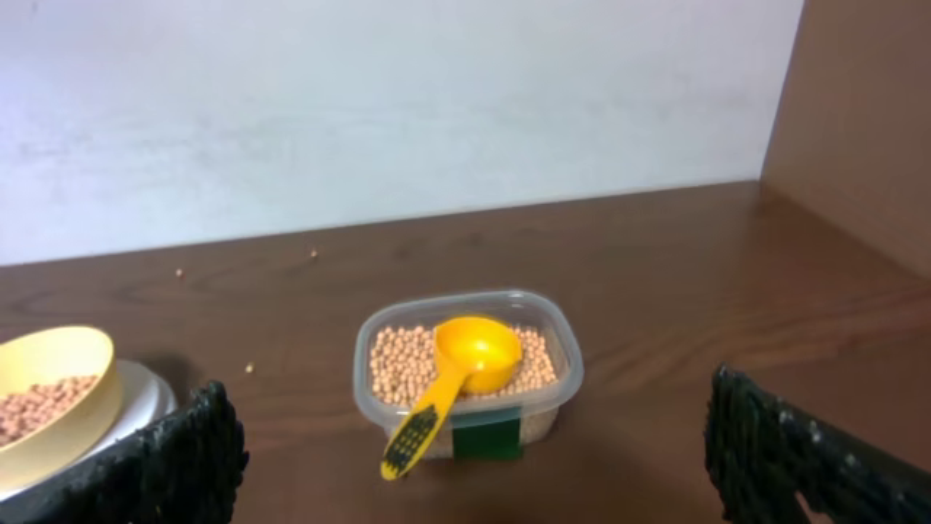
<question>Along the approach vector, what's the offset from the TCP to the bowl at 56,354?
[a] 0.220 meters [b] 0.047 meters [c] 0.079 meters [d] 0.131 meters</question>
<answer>[a] 0.220 meters</answer>
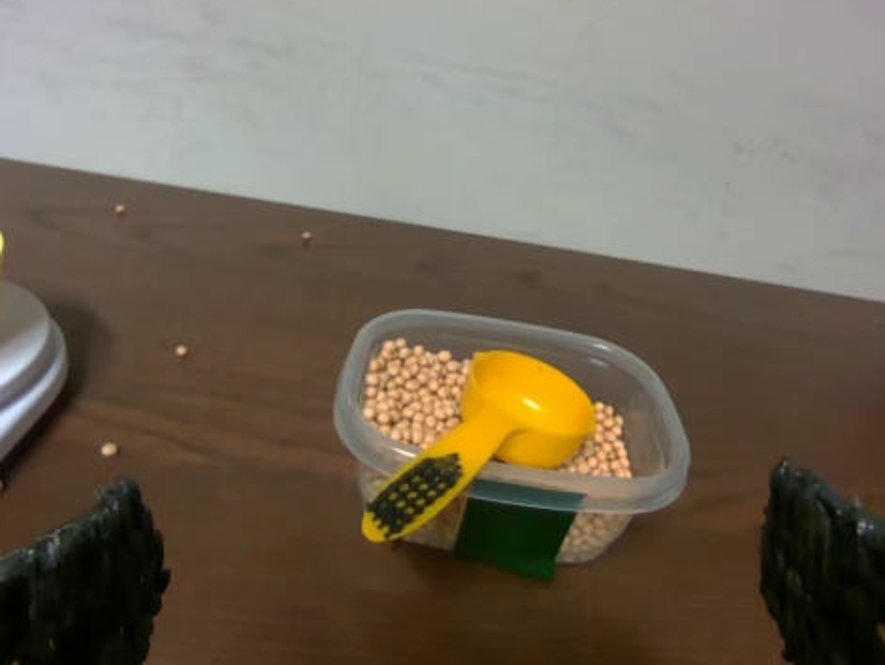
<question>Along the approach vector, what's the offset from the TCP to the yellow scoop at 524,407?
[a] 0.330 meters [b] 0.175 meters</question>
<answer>[b] 0.175 meters</answer>
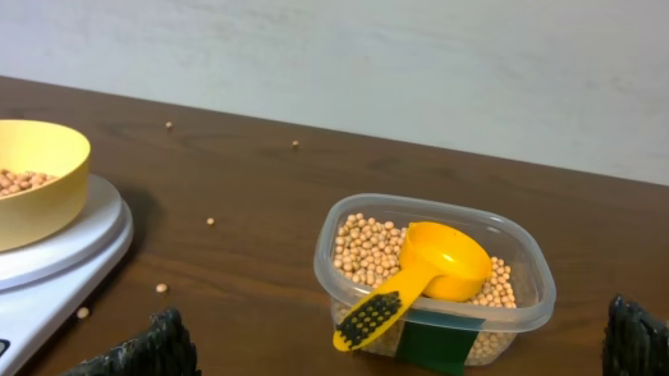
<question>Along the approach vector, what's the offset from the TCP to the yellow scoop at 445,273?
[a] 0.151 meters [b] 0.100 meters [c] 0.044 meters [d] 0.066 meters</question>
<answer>[a] 0.151 meters</answer>
